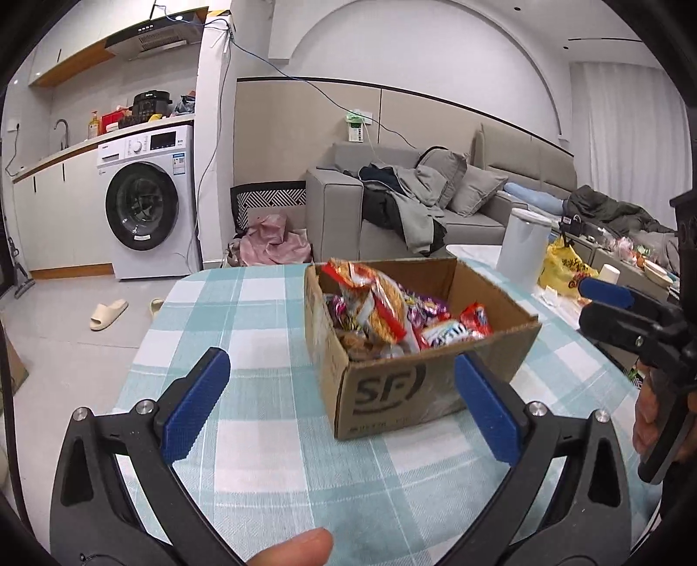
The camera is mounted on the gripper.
(1) Estimate the distance from the camera to the spot at column 488, row 149. Give it in feet. Digits only.
Solution: 7.8
(2) What depth does the camera see the spot at column 368, row 72 at, in feet? Digits only.
Solution: 6.3
(3) Who is nearer to the camera, the spot at column 310, row 130 or the spot at column 495, row 357?
Solution: spot at column 495, row 357
(4) Report the point-to-point distance between the spot at column 368, row 72 and the spot at column 310, row 130. Give it in feet. Digits only.
Solution: 2.6
(5) Distance of the spot at column 521, row 82 from the lens, in feet? Digits only.
Solution: 7.2
(6) Less than 20 feet from the camera: is that where the spot at column 530, row 195 is?
Solution: Yes.
(7) distance from the spot at column 535, row 92 to the spot at column 495, row 357, in feet? Digits only.
Solution: 13.5
(8) Give the depth of the spot at column 535, row 92 relative to the camera. Give it in feet. Digits only.
Solution: 7.5
